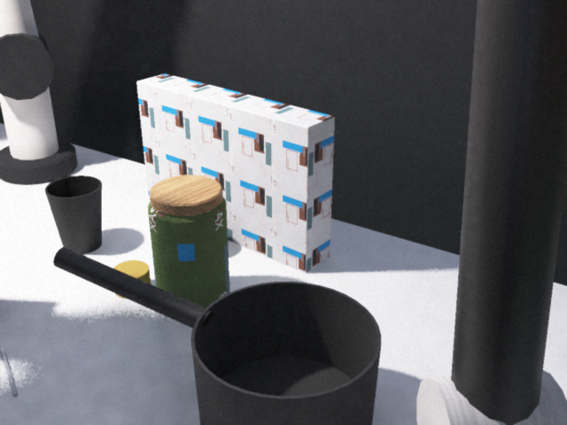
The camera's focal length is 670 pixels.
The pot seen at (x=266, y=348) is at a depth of 0.703 m.
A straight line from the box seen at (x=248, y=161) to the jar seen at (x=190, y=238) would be 0.168 m long.
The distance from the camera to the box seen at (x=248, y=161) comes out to 0.861 m.
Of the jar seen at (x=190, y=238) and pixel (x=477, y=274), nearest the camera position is pixel (x=477, y=274).
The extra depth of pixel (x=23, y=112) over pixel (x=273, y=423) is 0.547 m.
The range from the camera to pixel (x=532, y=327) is 0.420 m.
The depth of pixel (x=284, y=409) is 0.529 m.
